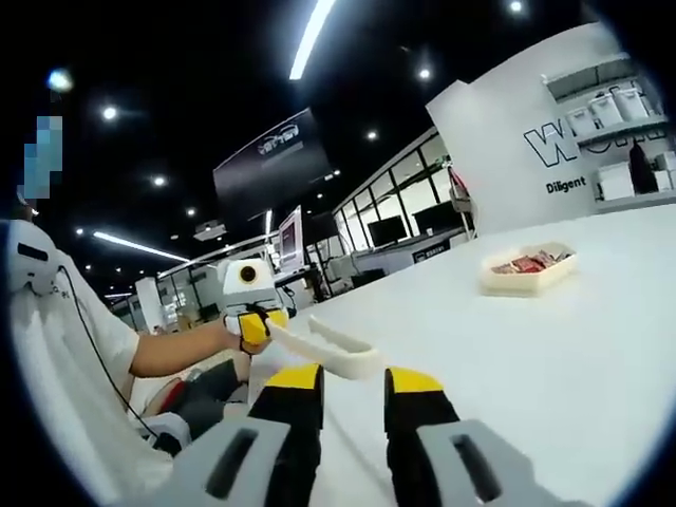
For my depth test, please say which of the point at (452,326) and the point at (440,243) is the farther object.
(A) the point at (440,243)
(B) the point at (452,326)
A
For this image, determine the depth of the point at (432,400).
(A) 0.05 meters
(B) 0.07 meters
B
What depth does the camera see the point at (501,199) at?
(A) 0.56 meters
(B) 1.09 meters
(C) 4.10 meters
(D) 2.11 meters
D
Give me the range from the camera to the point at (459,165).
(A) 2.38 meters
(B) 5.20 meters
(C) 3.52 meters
A
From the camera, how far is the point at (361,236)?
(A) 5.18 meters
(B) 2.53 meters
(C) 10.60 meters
A
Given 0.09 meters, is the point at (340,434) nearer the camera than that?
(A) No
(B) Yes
A
